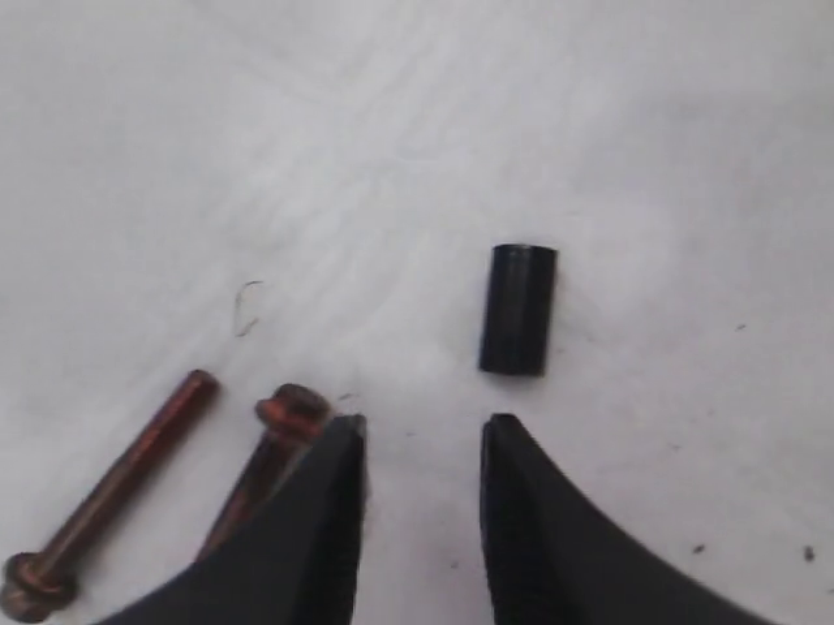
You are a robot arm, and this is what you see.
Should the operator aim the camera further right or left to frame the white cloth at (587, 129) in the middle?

right

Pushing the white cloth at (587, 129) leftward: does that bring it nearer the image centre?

yes

